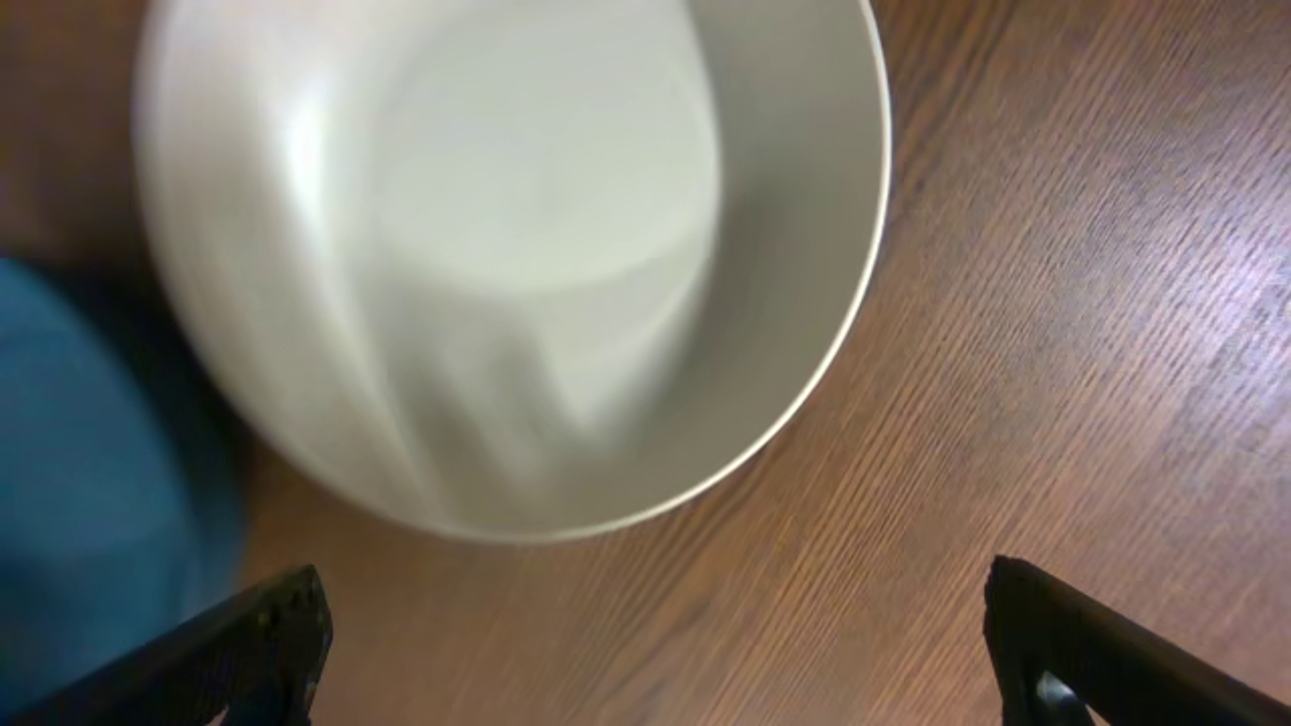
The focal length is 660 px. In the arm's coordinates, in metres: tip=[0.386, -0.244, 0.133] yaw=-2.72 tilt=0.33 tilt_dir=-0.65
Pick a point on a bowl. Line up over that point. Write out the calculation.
Bowl: pixel (513, 210)
Where the gripper would land: (702, 414)
Offset right in the picture ≈ -0.066 m
Offset up in the picture ≈ 0.067 m
Picture right, in the arm's axes = (cos(yaw), sin(yaw)) = (cos(-2.72), sin(-2.72)) = (-0.912, -0.409)
Picture up, in the arm's axes = (-sin(yaw), cos(yaw)) = (0.409, -0.912)
Move = offset right × picture right + offset up × picture up = -0.066 × (-0.912, -0.409) + 0.067 × (0.409, -0.912) = (0.088, -0.034) m
Goal = tip + move = (0.386, -0.244) + (0.088, -0.034) = (0.474, -0.278) m
Length of the move = √(0.088² + (-0.034)²) = 0.094 m
Lined up before the move (within 0.02 m)? 0.094 ≥ 0.02, so no
